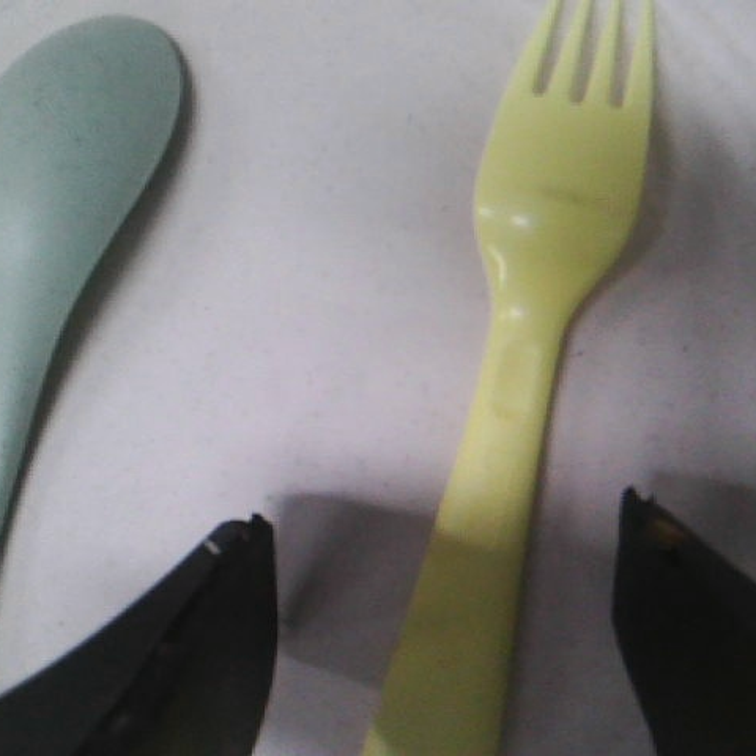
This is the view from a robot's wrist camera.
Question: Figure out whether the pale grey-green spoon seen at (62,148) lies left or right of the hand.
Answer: Left.

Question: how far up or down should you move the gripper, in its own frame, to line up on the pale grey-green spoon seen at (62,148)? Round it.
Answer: 6 cm up.

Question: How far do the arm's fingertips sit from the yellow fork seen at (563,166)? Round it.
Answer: About 7 cm.

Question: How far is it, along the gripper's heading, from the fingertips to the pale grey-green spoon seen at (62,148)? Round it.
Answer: About 3 cm.

